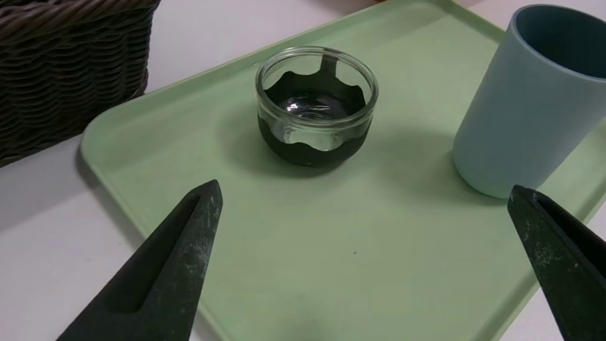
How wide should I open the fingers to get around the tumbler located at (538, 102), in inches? 2.6 inches, roughly.
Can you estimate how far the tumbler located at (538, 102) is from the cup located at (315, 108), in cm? I'd say 14.3 centimetres.
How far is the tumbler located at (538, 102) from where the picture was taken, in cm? Approximately 20.0 centimetres.
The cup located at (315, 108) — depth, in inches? It's about 10.9 inches away.
